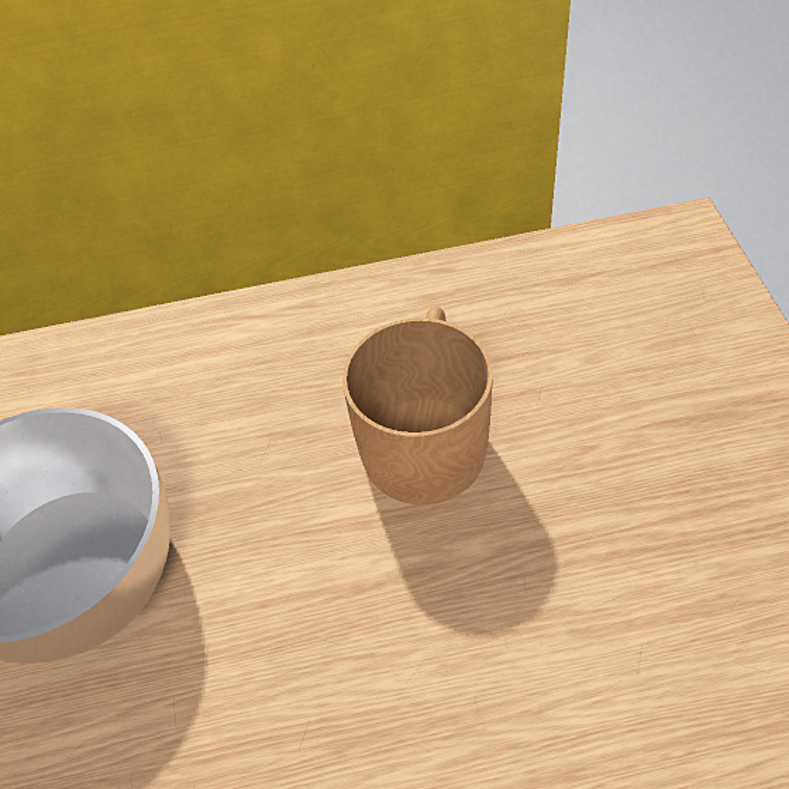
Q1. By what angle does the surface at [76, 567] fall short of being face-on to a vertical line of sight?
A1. 0°

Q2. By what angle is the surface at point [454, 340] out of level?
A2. 90°

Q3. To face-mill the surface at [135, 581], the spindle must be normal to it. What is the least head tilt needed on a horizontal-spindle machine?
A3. 3°

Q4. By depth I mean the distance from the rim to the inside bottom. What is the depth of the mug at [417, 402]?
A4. 73 mm

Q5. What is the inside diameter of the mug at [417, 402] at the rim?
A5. 78 mm

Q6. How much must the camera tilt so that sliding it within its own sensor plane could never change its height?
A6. 37°

